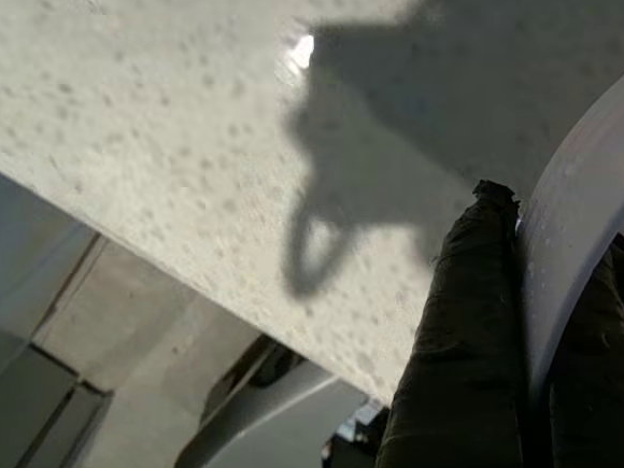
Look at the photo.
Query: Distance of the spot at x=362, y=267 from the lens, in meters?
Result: 0.222 meters
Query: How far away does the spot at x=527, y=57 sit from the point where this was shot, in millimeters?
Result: 191 millimeters
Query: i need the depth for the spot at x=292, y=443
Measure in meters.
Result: 1.081 meters
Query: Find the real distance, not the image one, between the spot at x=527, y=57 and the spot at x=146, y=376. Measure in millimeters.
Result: 1273 millimeters
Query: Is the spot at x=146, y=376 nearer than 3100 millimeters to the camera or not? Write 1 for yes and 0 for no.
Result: 1
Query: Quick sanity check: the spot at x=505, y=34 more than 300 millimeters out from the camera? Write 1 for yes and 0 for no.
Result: 0
